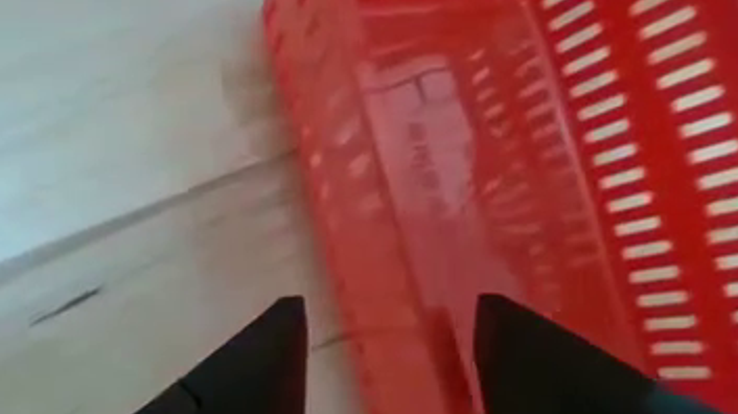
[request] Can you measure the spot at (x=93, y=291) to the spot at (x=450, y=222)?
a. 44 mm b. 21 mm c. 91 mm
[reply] c
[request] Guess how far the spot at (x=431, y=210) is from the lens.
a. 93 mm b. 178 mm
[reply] b
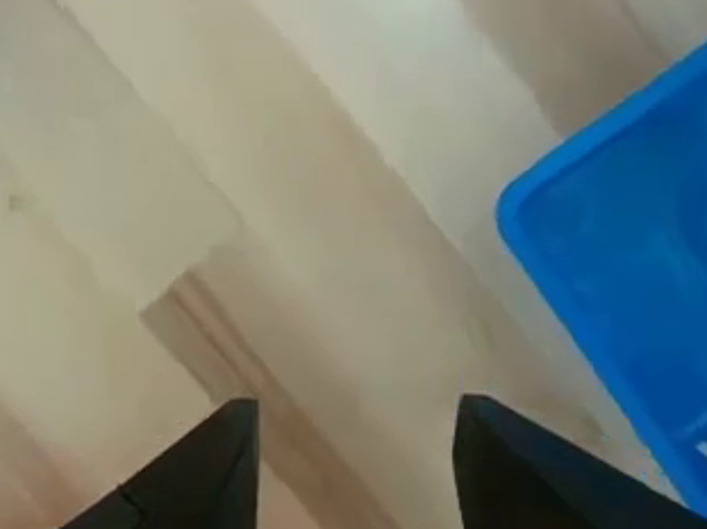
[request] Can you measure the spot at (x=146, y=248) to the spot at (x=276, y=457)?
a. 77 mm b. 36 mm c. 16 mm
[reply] a
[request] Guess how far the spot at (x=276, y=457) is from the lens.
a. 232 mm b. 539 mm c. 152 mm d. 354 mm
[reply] a
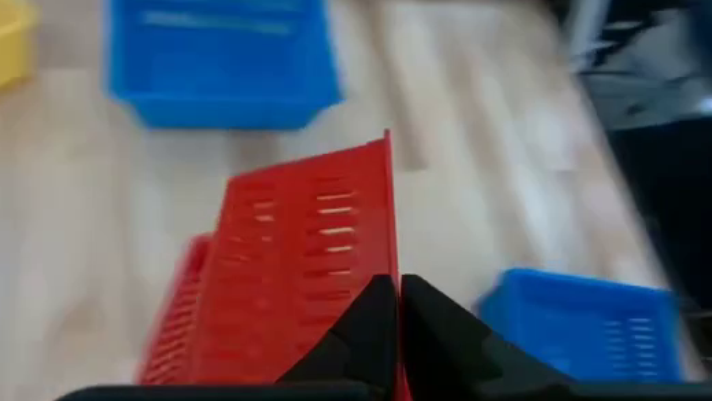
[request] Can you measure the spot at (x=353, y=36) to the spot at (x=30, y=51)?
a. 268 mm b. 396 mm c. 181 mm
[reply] a
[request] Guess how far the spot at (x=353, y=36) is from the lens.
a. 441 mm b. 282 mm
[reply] a
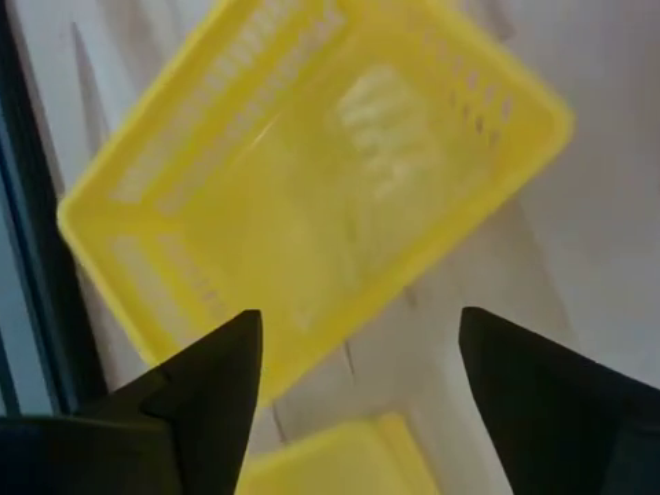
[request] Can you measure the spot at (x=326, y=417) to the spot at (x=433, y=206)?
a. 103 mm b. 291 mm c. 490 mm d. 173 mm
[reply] a
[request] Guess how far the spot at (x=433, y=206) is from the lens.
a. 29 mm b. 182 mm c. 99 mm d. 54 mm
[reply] b
